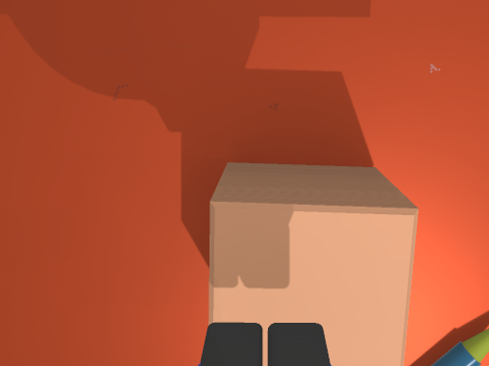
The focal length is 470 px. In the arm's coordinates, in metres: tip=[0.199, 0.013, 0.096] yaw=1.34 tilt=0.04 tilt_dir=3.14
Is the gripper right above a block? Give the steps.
Block: at (316, 259)
Going straight down, the gripper lands at: (266, 306)
Gap right in the picture ≈ 0.012 m
Gap up in the picture ≈ 0.013 m
Picture right, in the arm's axes = (cos(yaw), sin(yaw)) = (cos(1.34), sin(1.34)) = (0.229, 0.973)
Picture up, in the arm's axes = (-sin(yaw), cos(yaw)) = (-0.973, 0.229)
Move = gap right × picture right + gap up × picture up = 0.012 × (0.229, 0.973) + 0.013 × (-0.973, 0.229) = (-0.010, 0.015) m
Goal = tip + move = (0.199, 0.013) + (-0.010, 0.015) = (0.189, 0.028) m
Distance to move = √((-0.010)² + 0.015²) = 0.018 m
Lined up (within 0.02 m)? 0.018 < 0.02, so yes
